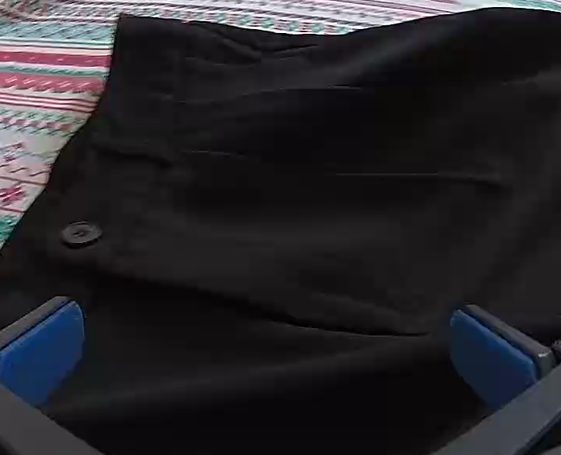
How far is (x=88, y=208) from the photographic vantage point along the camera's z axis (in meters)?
0.263

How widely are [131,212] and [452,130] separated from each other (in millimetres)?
166

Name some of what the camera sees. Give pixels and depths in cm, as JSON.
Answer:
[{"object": "button", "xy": [80, 234], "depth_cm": 25.1}]

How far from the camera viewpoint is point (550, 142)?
11.22 inches

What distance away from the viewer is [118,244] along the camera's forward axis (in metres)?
0.248

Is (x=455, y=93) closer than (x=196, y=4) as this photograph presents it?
Yes

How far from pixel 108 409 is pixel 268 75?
20.0cm

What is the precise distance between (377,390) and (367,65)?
7.27 inches

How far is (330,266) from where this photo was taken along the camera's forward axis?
0.789ft

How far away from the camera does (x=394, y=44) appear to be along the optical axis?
32.0 cm

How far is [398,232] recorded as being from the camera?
0.254 m

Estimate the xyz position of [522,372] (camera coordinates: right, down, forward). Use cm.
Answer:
(4.6, 2.9, 10.5)

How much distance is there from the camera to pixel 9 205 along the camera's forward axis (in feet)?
0.933

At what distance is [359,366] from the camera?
197 millimetres

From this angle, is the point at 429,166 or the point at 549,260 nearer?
the point at 549,260

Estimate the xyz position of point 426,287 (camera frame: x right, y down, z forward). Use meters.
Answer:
(0.059, 0.025, 0.233)

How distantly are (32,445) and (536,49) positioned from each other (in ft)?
1.145

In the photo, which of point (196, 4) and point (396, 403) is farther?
point (196, 4)
